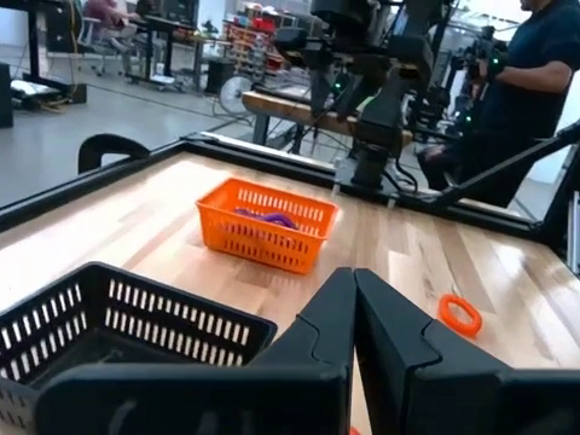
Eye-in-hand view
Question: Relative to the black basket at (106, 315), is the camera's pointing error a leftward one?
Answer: no

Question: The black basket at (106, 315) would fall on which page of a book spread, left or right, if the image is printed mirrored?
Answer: right

